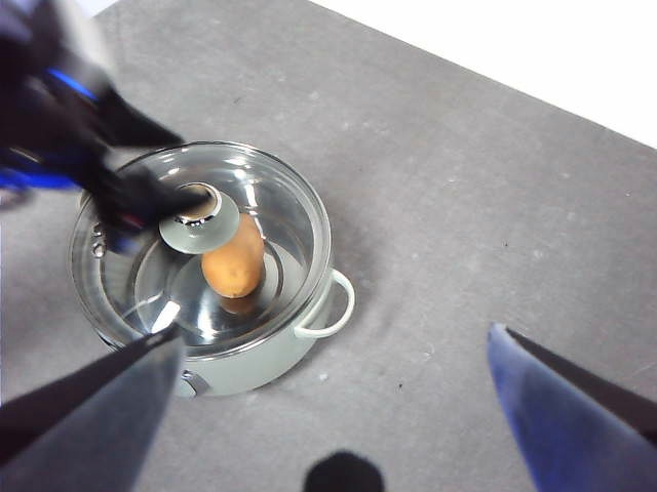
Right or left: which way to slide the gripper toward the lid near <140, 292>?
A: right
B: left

B

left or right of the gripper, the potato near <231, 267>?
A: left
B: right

A

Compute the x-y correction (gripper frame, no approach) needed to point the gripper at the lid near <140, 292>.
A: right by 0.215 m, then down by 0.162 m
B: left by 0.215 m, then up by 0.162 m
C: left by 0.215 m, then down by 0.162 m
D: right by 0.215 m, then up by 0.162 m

C

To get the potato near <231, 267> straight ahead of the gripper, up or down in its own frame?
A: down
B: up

A

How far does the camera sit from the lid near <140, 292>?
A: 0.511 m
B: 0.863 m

A

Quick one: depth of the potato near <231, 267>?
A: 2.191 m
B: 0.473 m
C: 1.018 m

B

